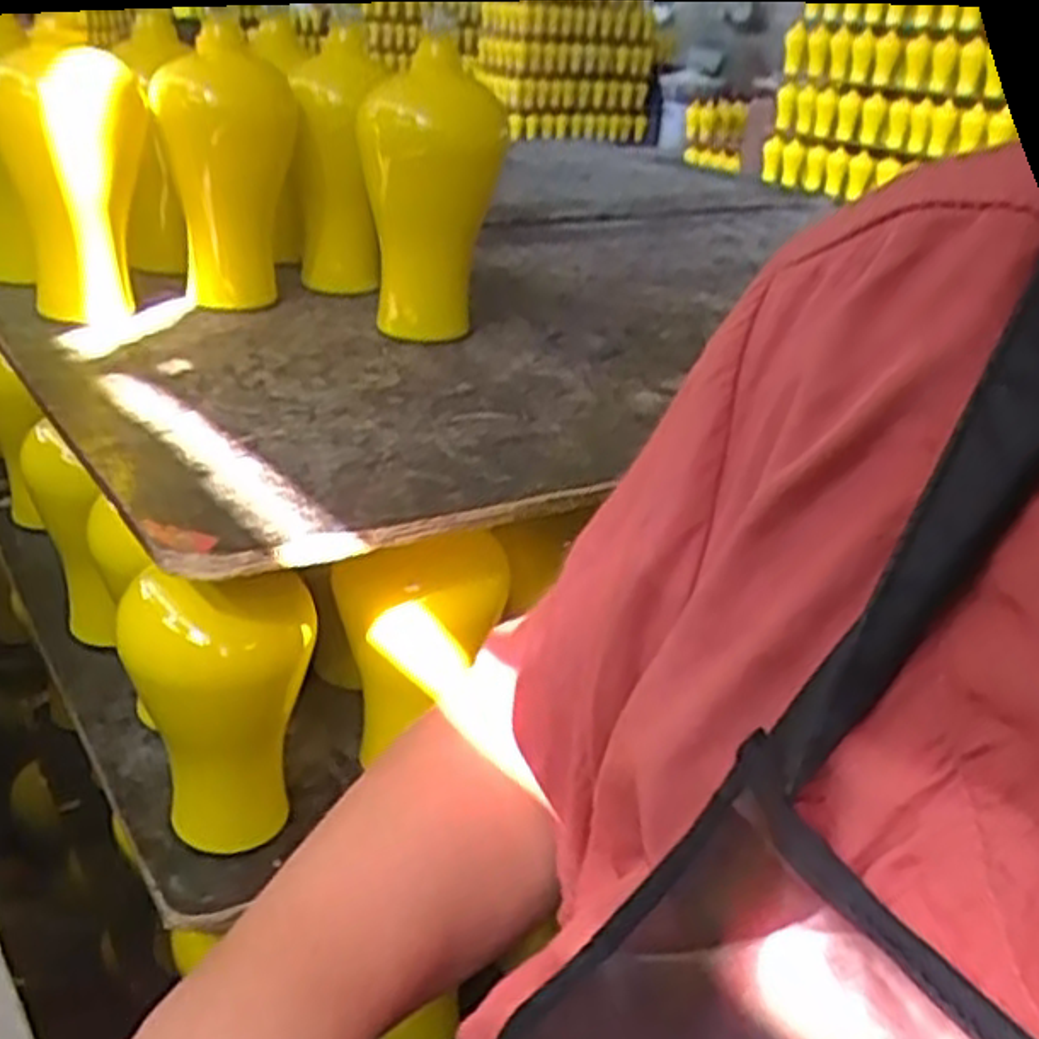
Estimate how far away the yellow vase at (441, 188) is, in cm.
77.1
